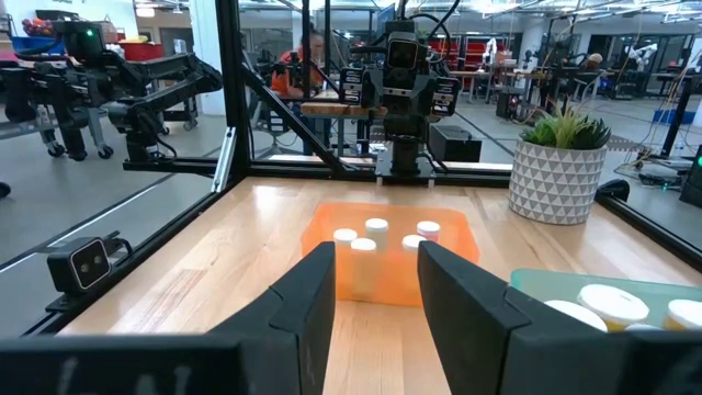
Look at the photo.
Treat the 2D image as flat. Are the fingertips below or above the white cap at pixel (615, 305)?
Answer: above
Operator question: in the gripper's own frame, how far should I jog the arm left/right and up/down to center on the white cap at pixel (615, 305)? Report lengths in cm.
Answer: right by 20.1 cm, down by 12.3 cm
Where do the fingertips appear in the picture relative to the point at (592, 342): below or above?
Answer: above
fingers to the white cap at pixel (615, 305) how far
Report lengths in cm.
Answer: 27.3 cm
